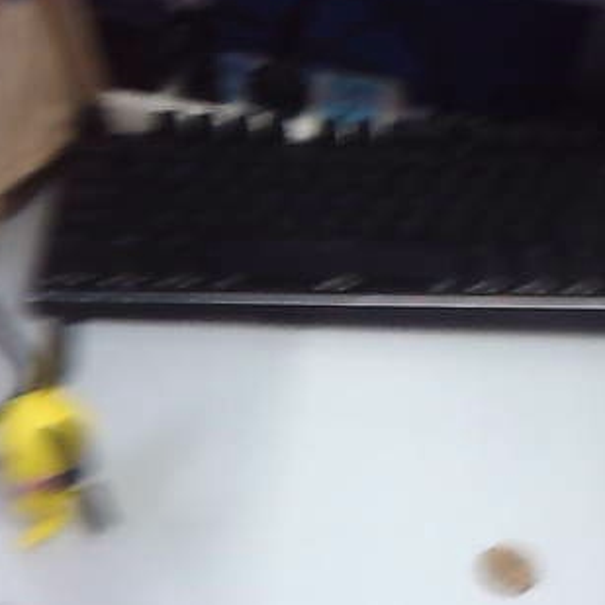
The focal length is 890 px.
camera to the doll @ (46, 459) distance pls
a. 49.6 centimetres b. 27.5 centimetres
b. 27.5 centimetres
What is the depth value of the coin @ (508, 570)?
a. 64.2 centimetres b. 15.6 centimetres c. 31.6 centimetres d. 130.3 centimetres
c. 31.6 centimetres
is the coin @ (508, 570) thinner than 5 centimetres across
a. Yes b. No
a. Yes
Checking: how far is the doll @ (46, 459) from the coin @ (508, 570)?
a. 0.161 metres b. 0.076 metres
a. 0.161 metres
